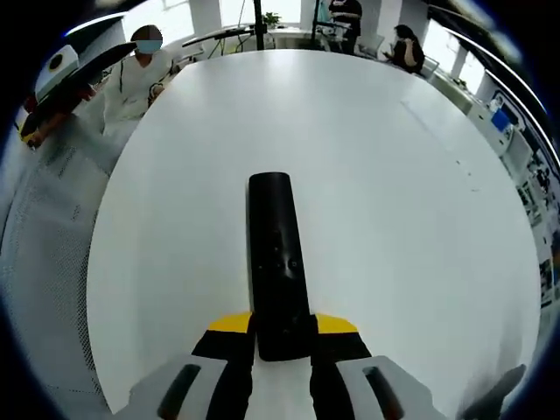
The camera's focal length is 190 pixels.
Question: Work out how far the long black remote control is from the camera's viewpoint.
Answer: Close to 4 inches.

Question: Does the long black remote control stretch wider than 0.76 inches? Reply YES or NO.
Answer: YES

